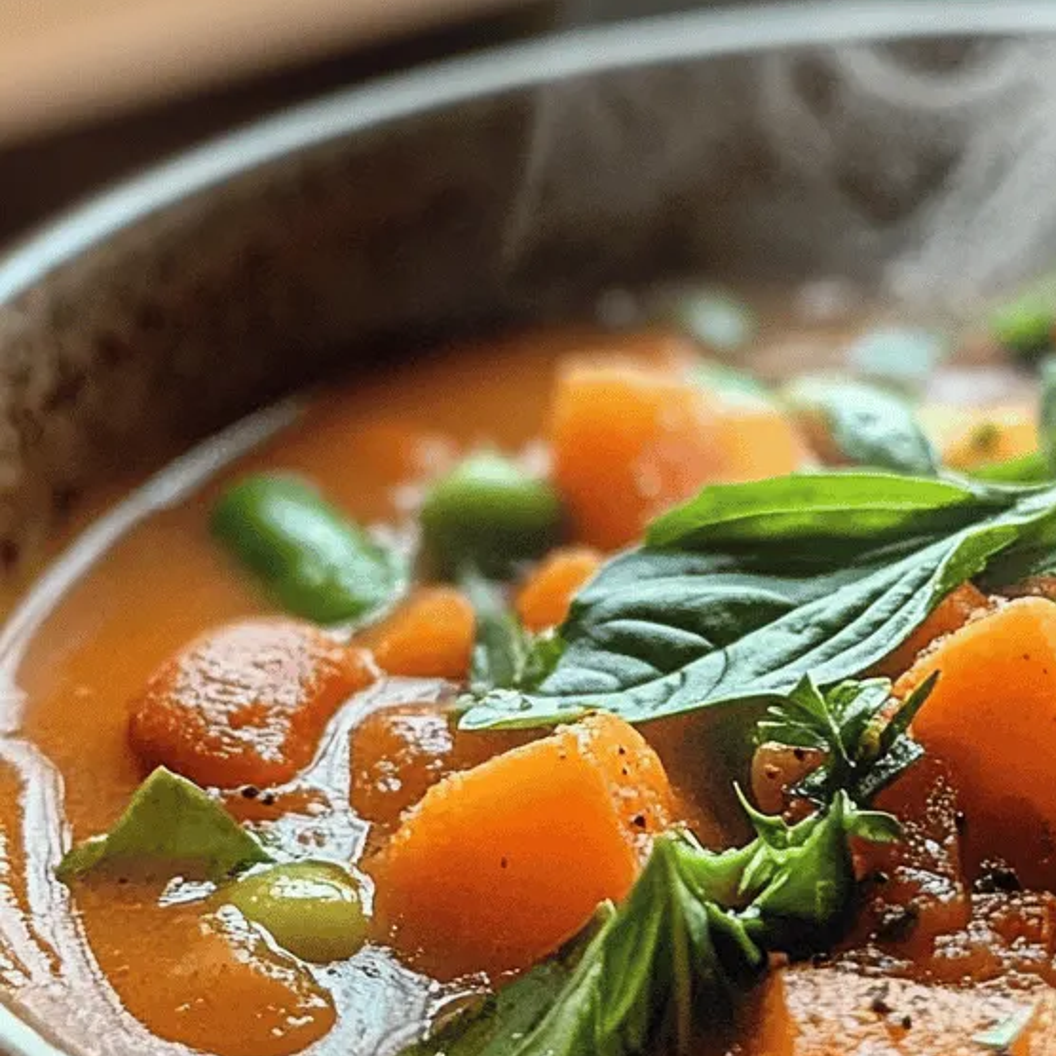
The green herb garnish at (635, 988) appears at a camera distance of 8 inches.
